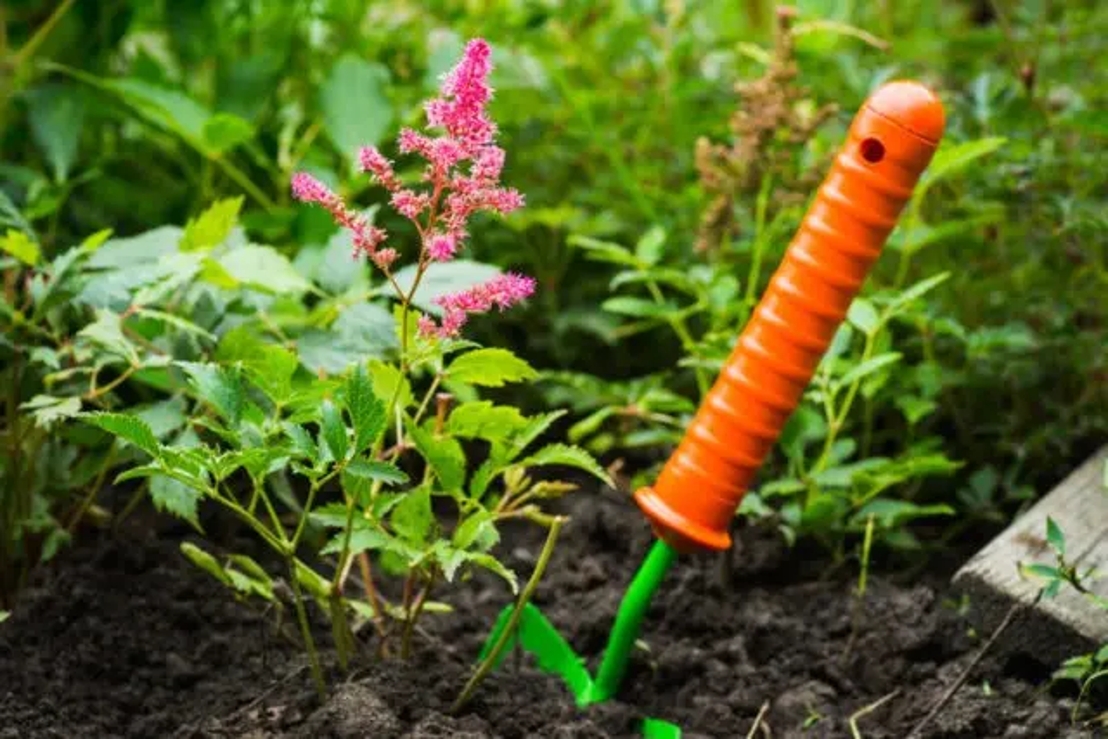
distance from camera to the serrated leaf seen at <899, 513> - 65.9cm
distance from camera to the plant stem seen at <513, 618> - 57.7cm
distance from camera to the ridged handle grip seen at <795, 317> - 57.6cm
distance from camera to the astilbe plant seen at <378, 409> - 52.5cm
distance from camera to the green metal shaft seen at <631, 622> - 61.1cm
